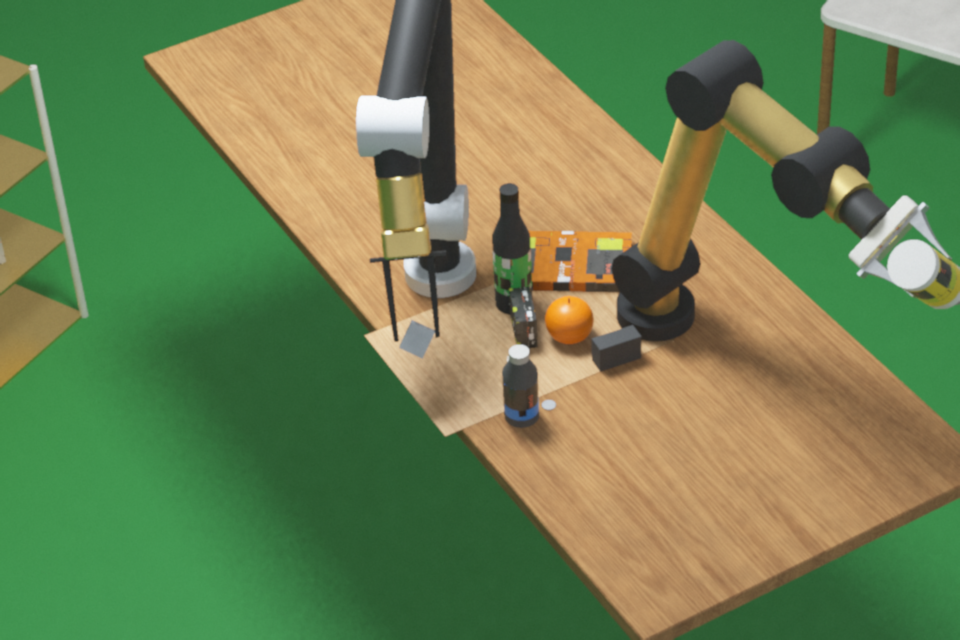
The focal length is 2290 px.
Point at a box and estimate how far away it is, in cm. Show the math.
Pixel: (523, 317)
Opposite edges: (517, 288), (529, 347)
Apparent size = sqrt((529 - 517)**2 + (347 - 288)**2) = 60 px
Physical size ~ 9.6 cm
Depth = focal length * physical size / apparent size = 2290 * 9.6 / 60 = 366.4 cm
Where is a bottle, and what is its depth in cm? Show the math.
Pixel: (925, 274)
Opposite edges: (913, 295), (941, 254)
Apparent size = sqrt((941 - 913)**2 + (295 - 254)**2) = 50 px
Physical size ~ 6.5 cm
Depth = focal length * physical size / apparent size = 2290 * 6.5 / 50 = 297.7 cm
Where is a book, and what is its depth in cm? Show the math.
Pixel: (575, 260)
Opposite edges: (531, 261), (612, 261)
Apparent size = 612 - 531 = 81 px
Physical size ~ 13.1 cm
Depth = focal length * physical size / apparent size = 2290 * 13.1 / 81 = 370.4 cm
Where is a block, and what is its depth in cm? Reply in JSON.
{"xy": [417, 339], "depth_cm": 343.1}
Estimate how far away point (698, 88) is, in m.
3.19
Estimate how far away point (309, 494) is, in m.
4.68
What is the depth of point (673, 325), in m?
3.57
